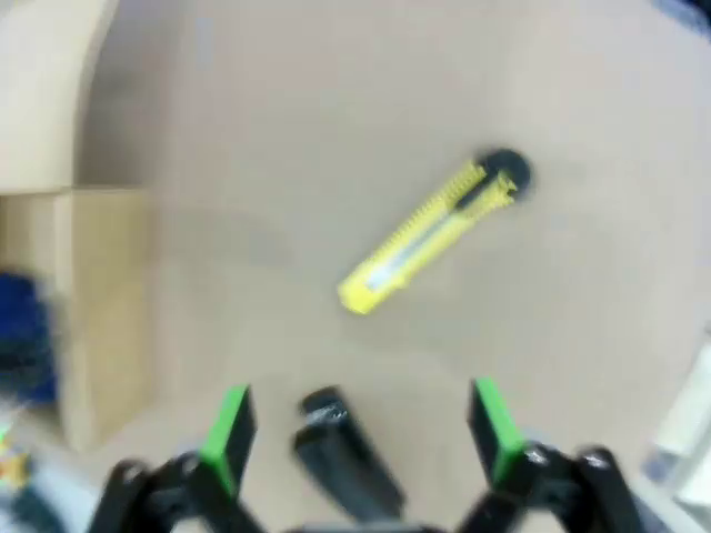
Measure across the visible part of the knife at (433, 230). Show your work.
Actual size ≈ 3.1 cm
Edge pixels: (417, 209), (447, 248)
Size in the image = √((447 − 417)² + (248 − 209)²) = 49 px
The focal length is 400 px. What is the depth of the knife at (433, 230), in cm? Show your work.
Depth = focal length × actual size / size in the image = 400 × 3.1 / 49 = 25.3 cm
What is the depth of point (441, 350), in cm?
26.2
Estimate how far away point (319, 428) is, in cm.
24.5
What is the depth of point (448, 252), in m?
0.25
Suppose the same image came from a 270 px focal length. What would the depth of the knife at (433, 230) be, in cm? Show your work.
Depth = focal length × actual size / size in the image = 270 × 3.1 / 49 = 17.1 cm
